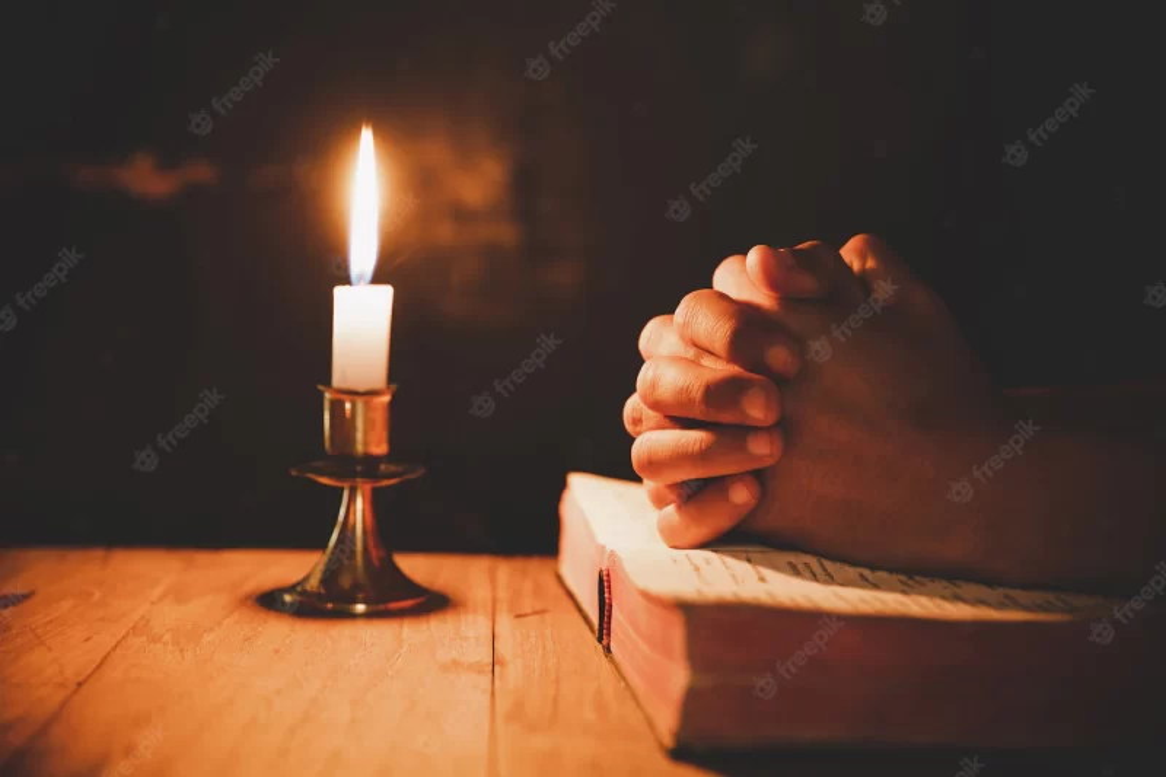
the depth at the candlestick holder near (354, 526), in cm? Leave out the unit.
53.9

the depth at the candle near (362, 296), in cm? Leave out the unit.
52.6

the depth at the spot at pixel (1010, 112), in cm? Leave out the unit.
66.7

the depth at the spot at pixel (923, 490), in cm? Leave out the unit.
46.9

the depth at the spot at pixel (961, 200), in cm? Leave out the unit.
67.1

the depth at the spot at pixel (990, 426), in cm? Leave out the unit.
47.1

